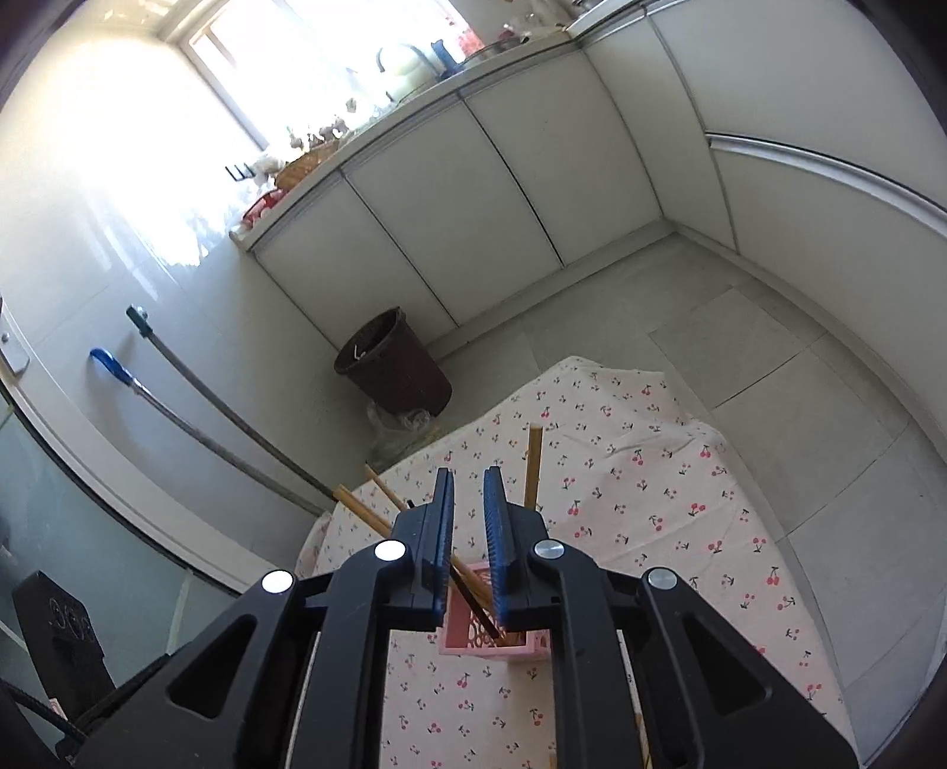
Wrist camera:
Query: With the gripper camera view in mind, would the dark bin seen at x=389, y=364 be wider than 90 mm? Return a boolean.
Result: true
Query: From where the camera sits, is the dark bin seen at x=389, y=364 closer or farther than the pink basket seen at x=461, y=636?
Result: farther
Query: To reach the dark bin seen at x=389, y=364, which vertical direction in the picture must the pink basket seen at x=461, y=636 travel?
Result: up
